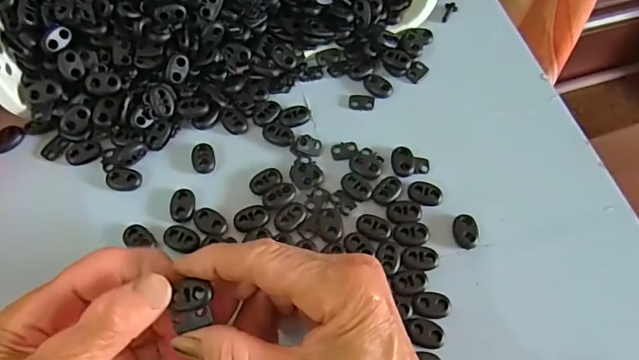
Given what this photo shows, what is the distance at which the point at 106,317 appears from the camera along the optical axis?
7.85 inches

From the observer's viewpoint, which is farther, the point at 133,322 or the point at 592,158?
the point at 592,158

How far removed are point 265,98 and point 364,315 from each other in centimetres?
19.2

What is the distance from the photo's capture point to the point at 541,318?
0.939ft

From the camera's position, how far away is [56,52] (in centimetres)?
31.6

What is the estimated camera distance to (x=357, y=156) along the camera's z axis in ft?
1.080

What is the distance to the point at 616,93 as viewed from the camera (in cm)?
133.7

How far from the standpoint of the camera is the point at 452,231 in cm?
30.7

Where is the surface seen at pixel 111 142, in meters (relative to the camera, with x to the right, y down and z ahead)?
(-0.137, -0.025, 0.327)

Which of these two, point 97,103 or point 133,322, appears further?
point 97,103

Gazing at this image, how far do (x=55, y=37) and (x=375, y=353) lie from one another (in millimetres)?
276

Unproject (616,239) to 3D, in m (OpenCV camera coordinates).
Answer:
(0.184, 0.037, 0.308)

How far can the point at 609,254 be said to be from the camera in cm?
30.3

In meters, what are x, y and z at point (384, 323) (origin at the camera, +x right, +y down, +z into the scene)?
(0.027, 0.060, 0.209)

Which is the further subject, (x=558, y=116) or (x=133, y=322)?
(x=558, y=116)

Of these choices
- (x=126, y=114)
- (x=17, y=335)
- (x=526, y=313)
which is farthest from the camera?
(x=126, y=114)

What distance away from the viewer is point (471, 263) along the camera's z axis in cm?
30.0

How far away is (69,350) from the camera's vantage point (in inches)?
7.51

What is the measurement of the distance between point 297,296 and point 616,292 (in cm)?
20.2

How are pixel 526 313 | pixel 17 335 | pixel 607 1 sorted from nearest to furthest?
pixel 17 335 < pixel 526 313 < pixel 607 1

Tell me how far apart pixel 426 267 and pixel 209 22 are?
0.214 meters

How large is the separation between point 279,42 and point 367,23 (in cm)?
6.5

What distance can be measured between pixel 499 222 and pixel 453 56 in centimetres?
13.5
